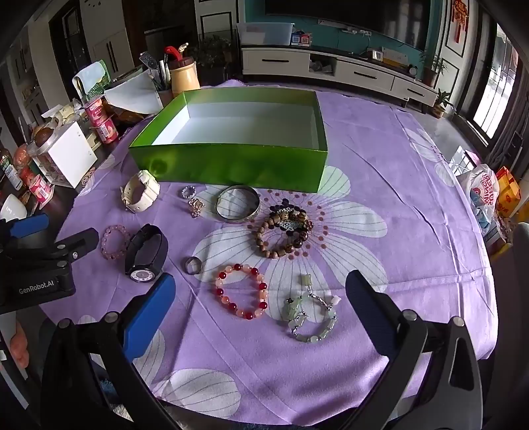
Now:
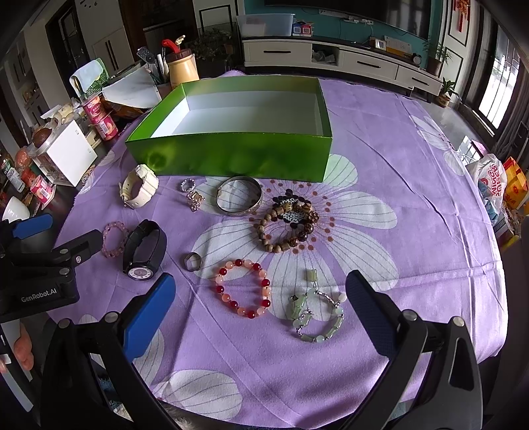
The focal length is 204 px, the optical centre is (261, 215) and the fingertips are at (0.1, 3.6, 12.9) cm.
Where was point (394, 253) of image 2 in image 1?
[383, 260]
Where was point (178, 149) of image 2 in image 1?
[179, 157]
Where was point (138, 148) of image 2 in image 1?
[140, 154]
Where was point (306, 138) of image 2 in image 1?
[302, 152]
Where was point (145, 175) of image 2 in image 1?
[147, 181]
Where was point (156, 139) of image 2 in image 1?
[158, 146]
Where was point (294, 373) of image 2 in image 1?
[290, 372]
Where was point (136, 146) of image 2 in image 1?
[138, 152]
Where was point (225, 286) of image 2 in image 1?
[224, 288]
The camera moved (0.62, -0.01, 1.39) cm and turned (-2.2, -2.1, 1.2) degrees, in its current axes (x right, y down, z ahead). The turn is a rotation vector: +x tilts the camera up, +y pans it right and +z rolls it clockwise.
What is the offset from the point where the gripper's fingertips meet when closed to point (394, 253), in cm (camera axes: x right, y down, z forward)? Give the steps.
Match in image 1: (383, 260)
Lens distortion: too large to triangulate
Estimated depth ≈ 19.7 cm
Right of the camera ≈ 15.4 cm
Down from the camera ≈ 4.4 cm
From the fingertips = (right, down, depth) - fingertips = (15.4, 4.4, 19.7) - (0.1, 3.6, 12.9) = (15.3, 0.8, 6.8) cm
If I closed now, would that point be between the fingertips? no
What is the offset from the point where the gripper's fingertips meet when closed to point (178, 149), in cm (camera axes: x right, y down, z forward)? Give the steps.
Match in image 1: (179, 157)
Lens distortion: too large to triangulate
Estimated depth ≈ 23.5 cm
Right of the camera ≈ -10.6 cm
Down from the camera ≈ -8.3 cm
From the fingertips = (right, down, depth) - fingertips = (-10.6, -8.3, 23.5) - (0.1, 3.6, 12.9) = (-10.7, -11.9, 10.6) cm
If I closed now, would that point be between the fingertips? no
